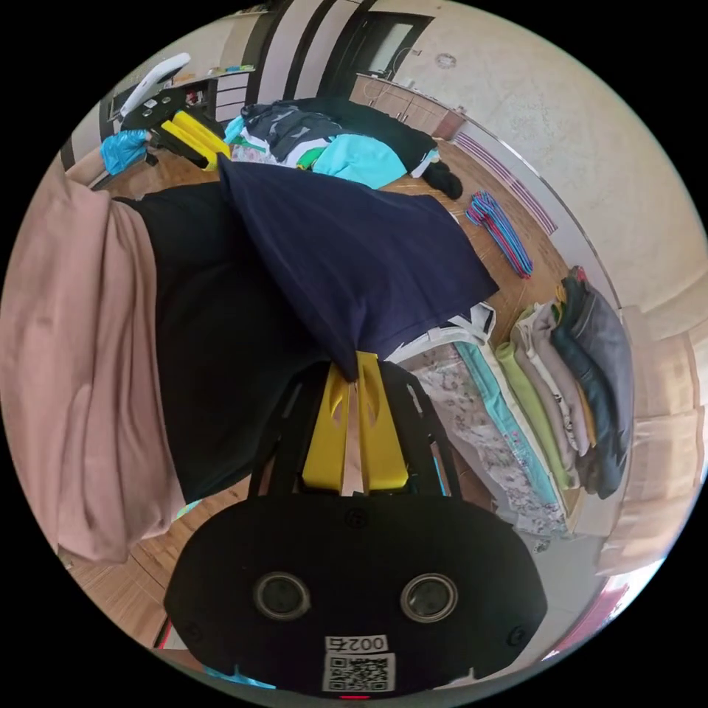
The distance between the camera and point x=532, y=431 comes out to 47.4 cm.
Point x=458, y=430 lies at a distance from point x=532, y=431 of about 27.9 cm.
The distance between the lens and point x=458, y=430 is 70.0 cm.
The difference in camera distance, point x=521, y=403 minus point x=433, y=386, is -18.0 cm.
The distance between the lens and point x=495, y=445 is 58.2 cm.
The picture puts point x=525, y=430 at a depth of 47.9 cm.
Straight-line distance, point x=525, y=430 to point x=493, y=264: 55.8 cm.
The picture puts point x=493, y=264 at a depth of 58.4 cm.
